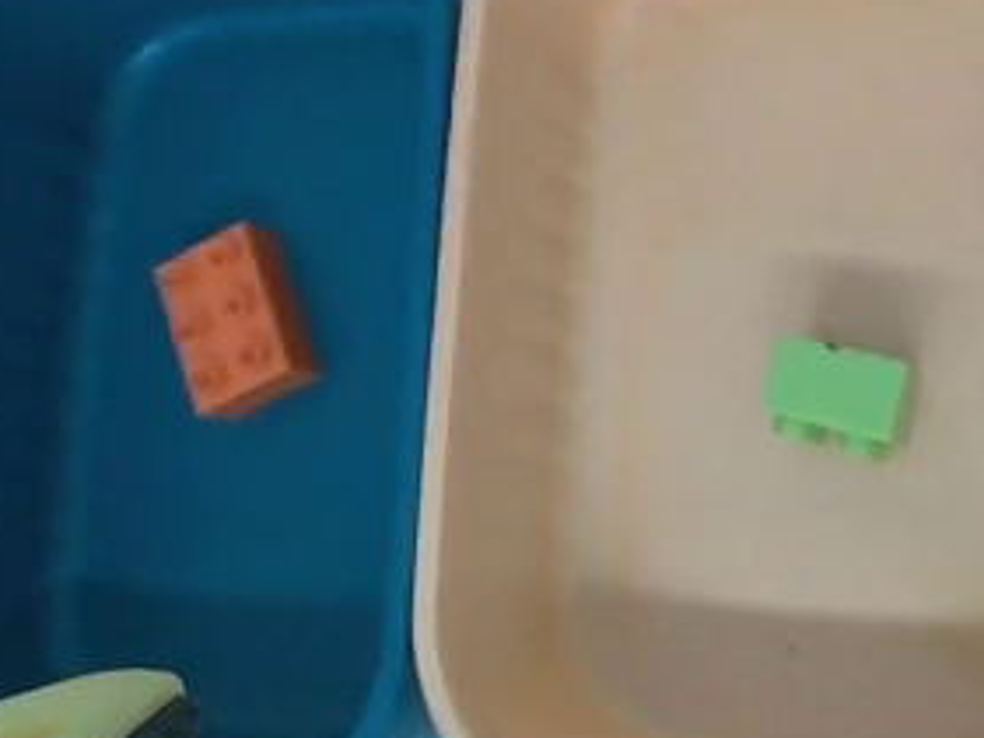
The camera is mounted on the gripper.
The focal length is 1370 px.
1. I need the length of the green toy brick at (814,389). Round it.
3 cm
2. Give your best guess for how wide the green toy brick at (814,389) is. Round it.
2 cm
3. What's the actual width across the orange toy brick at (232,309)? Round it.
4 cm
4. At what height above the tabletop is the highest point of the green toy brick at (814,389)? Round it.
4 cm
